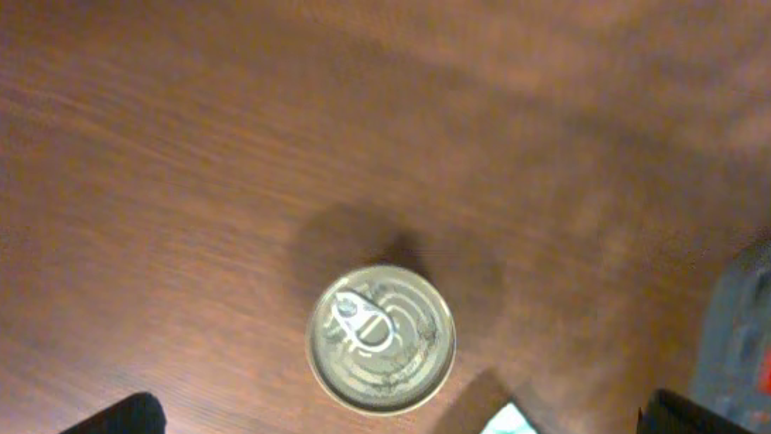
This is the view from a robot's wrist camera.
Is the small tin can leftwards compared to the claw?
yep
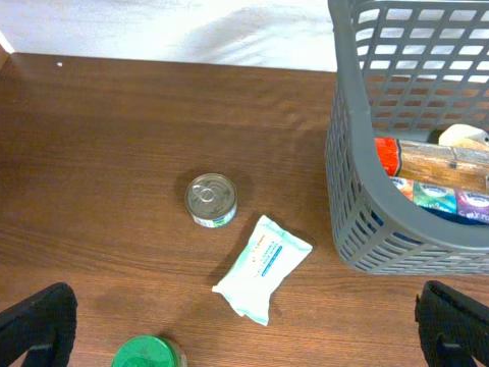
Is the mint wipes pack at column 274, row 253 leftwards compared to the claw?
nope
